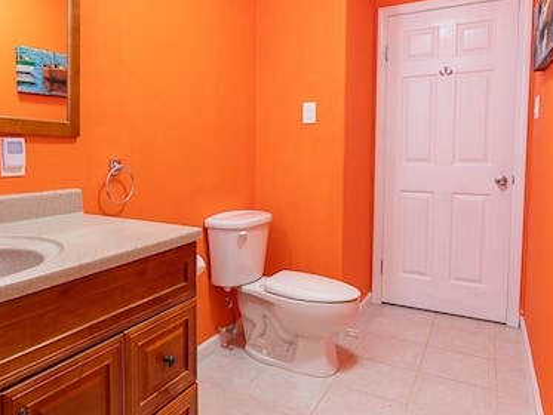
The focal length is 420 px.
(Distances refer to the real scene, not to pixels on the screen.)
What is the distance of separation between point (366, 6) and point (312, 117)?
895 millimetres

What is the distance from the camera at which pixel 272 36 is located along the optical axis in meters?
2.40

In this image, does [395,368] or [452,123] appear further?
[452,123]

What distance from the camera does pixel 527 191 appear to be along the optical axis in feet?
8.53

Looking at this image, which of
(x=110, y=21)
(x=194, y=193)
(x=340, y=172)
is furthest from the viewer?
(x=340, y=172)

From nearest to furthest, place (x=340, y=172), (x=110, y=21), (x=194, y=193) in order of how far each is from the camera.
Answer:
(x=110, y=21)
(x=194, y=193)
(x=340, y=172)

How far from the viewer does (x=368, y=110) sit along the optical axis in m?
2.77

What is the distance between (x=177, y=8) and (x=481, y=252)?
229 cm

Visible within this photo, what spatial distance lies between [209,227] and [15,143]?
106 centimetres

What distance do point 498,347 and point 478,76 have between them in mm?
1557

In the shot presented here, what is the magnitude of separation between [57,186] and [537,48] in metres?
2.12

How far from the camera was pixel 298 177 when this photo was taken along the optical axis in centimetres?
243

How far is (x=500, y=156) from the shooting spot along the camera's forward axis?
2.67 metres

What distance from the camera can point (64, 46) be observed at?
125 centimetres

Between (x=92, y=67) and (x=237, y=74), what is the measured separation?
1019mm

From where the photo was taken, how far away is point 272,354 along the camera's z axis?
216 cm

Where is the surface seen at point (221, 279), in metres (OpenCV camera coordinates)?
(-0.29, 0.35, 2.11)

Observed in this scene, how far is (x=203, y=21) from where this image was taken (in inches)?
76.9

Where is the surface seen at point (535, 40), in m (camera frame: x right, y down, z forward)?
(1.23, -0.81, 2.12)

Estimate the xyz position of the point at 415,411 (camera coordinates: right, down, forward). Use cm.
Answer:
(55, 81, 185)

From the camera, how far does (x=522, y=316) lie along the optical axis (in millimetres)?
2697

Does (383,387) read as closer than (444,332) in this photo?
Yes

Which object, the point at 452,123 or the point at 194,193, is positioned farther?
the point at 452,123
